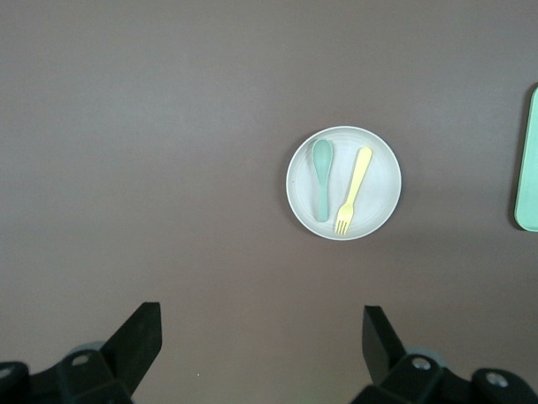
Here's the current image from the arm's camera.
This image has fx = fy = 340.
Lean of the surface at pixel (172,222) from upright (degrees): 90
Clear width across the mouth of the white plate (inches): 7
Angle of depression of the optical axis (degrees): 81
